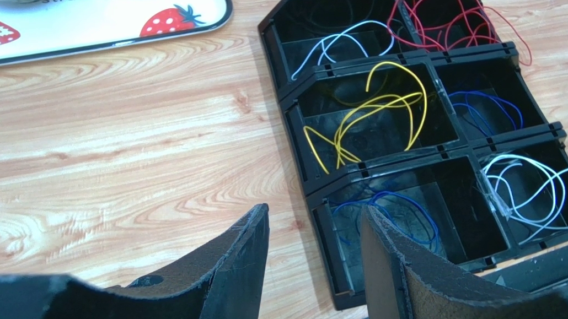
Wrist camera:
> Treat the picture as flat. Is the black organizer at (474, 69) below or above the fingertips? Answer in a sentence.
In the picture, the black organizer at (474, 69) is above the fingertips.
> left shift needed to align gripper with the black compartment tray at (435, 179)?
no
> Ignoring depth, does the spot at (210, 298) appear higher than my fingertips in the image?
No.
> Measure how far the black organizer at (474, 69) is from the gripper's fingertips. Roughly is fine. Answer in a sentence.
I estimate 0.40 metres.
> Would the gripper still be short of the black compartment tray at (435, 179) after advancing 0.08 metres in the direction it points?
yes
